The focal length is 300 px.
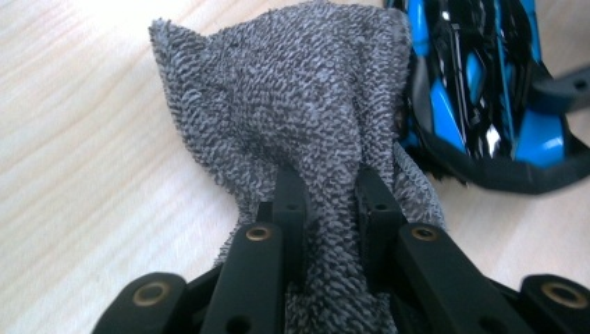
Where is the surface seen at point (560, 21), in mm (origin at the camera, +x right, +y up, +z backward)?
(151, 83, -172)

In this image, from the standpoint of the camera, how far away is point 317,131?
0.282 feet

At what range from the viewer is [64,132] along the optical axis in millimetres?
125

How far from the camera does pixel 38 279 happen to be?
4.28 inches

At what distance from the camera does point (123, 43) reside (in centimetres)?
14.0

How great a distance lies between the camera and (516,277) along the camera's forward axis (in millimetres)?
127

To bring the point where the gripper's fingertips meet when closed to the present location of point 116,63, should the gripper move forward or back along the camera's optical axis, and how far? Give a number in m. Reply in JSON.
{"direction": "forward", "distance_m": 0.023}

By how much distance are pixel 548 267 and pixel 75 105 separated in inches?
8.50

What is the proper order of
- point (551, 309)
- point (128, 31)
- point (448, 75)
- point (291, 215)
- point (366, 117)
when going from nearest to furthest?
point (551, 309), point (291, 215), point (366, 117), point (448, 75), point (128, 31)

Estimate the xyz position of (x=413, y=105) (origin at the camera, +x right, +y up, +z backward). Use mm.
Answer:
(41, 22, -105)

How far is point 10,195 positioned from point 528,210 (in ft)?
0.712

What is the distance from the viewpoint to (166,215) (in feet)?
0.393

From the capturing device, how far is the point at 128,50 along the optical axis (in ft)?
0.457

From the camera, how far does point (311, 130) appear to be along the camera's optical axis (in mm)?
86

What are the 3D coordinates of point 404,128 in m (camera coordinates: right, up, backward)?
(0.035, 0.012, -0.098)

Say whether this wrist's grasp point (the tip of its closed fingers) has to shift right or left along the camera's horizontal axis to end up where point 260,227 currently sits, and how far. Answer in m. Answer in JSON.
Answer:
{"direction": "left", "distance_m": 0.018}

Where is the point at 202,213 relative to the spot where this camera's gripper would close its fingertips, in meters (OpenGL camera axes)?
(-0.047, -0.011, -0.008)

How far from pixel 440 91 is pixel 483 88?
0.66 inches

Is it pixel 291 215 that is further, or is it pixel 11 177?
pixel 11 177

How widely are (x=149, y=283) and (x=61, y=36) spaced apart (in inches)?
5.51

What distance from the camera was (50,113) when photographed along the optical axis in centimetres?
12.7

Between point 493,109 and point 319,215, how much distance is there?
0.083m

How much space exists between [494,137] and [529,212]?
5.1 cm

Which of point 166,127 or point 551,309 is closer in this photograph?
point 551,309

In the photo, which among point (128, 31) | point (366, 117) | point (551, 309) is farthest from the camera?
point (128, 31)

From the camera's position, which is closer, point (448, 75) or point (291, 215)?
point (291, 215)

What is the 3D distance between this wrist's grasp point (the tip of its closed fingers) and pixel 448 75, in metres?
0.066
